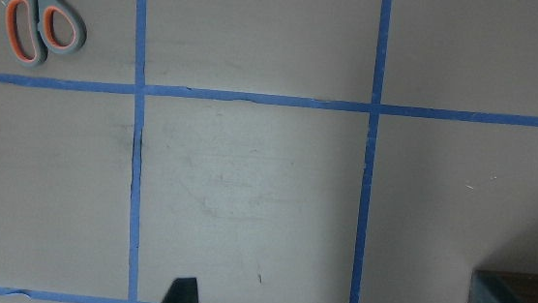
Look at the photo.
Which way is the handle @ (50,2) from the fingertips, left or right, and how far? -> left: 10.2 in
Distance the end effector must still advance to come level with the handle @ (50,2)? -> approx. 11.9 in
